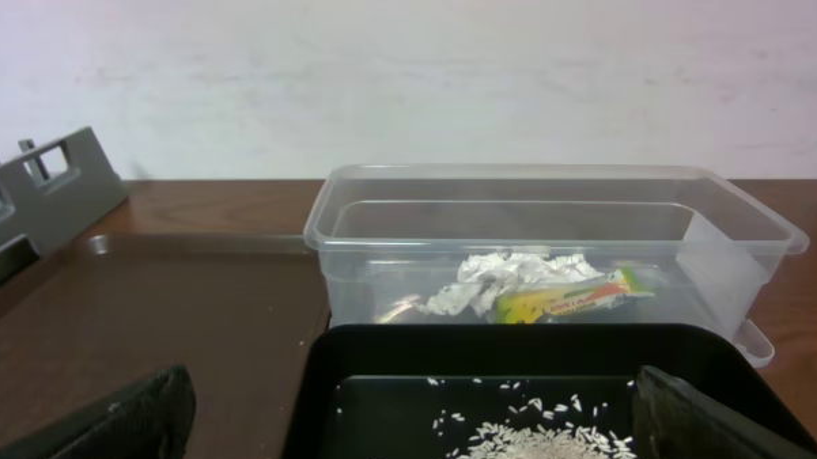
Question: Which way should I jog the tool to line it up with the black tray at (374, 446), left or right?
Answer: Easy: left.

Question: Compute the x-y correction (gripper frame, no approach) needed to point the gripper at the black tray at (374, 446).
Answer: The gripper should go 1.9 centimetres to the left and 15.0 centimetres down.

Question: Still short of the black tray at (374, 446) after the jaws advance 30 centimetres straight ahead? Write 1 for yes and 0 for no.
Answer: 0

